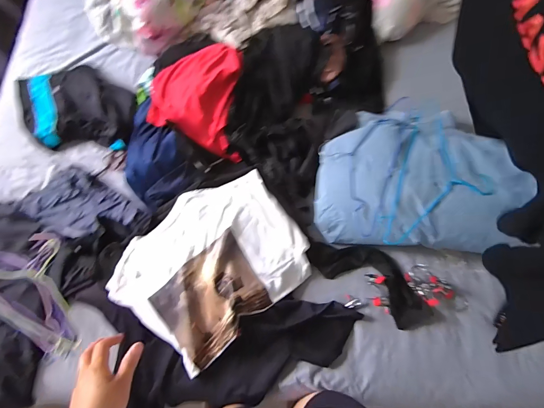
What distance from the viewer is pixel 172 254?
0.795 metres

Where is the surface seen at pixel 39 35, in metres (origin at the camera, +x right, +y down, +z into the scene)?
(-0.891, -0.645, 1.149)

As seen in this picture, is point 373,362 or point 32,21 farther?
point 32,21

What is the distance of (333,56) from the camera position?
3.282 feet

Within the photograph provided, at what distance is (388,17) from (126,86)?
91.7cm

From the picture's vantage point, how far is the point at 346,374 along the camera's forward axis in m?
0.764

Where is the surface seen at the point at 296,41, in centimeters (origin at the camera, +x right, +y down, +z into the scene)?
(7.4, -49.9, 92.0)

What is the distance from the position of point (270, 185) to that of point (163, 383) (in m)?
0.592

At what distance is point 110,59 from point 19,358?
3.190ft

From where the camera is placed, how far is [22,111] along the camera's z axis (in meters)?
1.015

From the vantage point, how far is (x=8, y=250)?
2.860ft

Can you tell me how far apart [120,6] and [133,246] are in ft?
2.671

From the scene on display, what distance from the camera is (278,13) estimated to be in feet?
3.239

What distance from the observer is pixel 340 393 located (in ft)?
2.464

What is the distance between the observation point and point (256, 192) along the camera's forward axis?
0.848m

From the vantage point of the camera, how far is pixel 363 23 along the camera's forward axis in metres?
0.973

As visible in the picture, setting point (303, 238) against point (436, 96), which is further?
point (436, 96)

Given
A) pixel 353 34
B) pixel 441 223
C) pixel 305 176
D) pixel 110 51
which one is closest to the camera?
pixel 441 223

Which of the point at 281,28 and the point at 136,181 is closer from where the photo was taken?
the point at 136,181

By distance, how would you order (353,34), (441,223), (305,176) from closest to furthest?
(441,223), (305,176), (353,34)

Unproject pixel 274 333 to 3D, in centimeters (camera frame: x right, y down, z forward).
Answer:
(0.6, 34.3, 79.4)

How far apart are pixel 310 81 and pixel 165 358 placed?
3.007ft

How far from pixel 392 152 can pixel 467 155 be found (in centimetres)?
19.8
